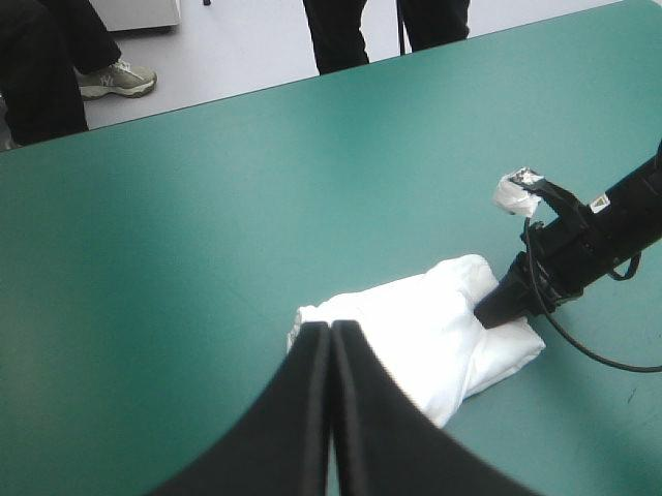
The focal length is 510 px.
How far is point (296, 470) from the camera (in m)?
0.063
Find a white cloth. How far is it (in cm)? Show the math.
Location: (424, 333)
Edge pixels: (376, 287), (459, 405)
Apparent size = √((459 - 376)² + (405 - 287)²) = 144 px
Real size ≈ 13.4 cm
Distance = focal length × real size / apparent size = 510 × 13.4 / 144 = 47.5 cm
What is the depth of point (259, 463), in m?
0.065
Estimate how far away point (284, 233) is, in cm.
57.2
